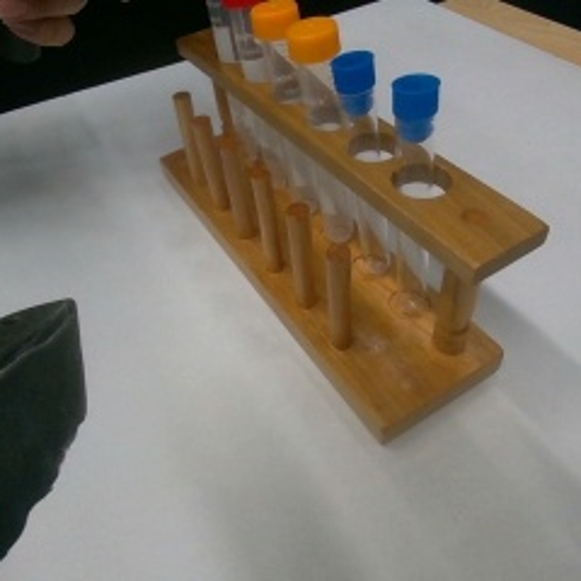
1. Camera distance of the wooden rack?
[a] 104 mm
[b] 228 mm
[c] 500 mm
[b] 228 mm
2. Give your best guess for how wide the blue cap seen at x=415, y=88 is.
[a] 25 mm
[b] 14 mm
[b] 14 mm
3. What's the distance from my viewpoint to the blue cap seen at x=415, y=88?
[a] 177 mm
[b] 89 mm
[a] 177 mm
